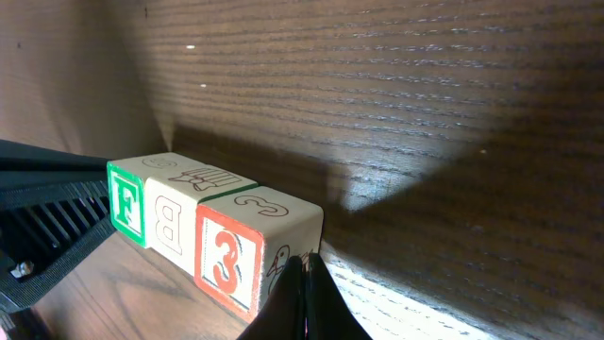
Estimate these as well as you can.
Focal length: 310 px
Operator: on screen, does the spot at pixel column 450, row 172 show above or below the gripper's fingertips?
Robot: Above
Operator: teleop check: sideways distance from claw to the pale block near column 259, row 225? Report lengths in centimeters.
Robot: Left by 1.1 centimeters
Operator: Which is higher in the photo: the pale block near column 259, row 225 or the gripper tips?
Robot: The pale block near column 259, row 225
